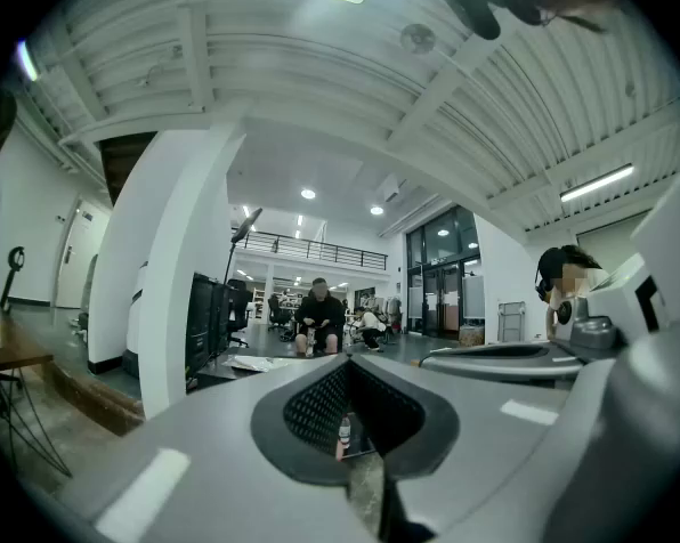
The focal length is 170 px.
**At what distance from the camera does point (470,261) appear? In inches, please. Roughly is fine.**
178 inches

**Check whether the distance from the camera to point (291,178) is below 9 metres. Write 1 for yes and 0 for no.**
1

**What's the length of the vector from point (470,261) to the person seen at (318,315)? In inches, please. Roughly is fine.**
198 inches

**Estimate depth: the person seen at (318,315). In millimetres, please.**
2032 millimetres

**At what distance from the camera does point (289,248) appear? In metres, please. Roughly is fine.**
7.10 metres

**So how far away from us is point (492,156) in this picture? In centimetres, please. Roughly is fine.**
148 centimetres

